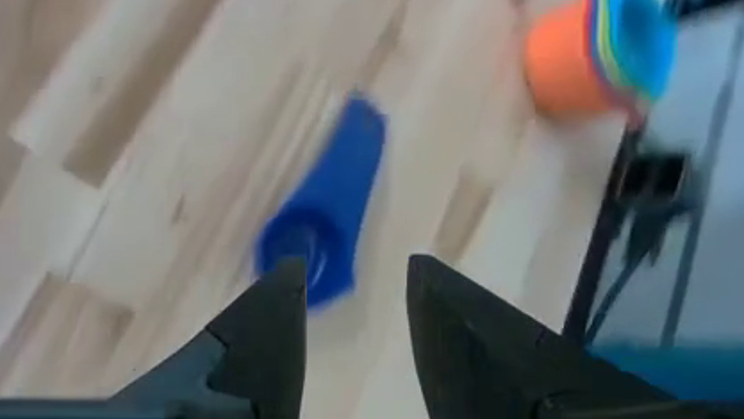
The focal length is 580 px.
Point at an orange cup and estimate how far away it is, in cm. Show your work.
Pixel: (566, 86)
Opposite edges: (546, 15), (580, 117)
Apparent size = √((580 − 546)² + (117 − 15)²) = 108 px
Real size ≈ 7.6 cm
Depth = focal length × real size ÷ apparent size = 580 × 7.6 ÷ 108 = 40.8 cm
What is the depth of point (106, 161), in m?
0.266
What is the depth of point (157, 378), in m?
0.063
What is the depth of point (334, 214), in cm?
29.8
